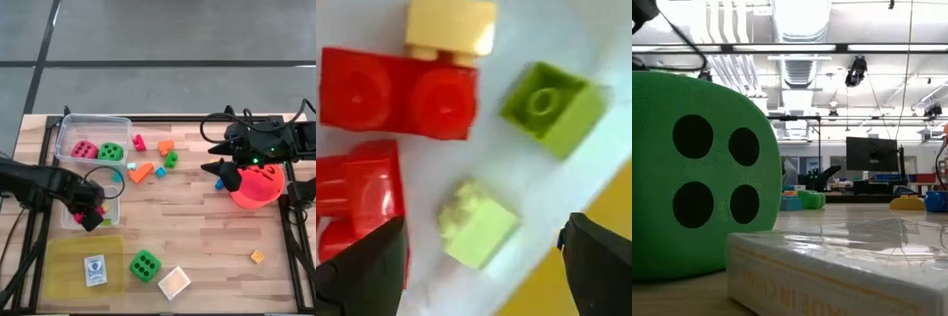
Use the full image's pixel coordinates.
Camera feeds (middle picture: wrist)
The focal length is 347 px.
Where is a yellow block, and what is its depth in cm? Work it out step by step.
Location: (450, 22)
Edges: (406, 20), (494, 34)
Apparent size = √((494 - 406)² + (34 - 20)²) = 89 px
True size ≈ 3.3 cm
Distance from the camera = focal length · true size / apparent size = 347 · 3.3 / 89 = 12.9 cm
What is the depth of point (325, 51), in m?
0.129
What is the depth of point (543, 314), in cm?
21.4
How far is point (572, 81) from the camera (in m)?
0.143
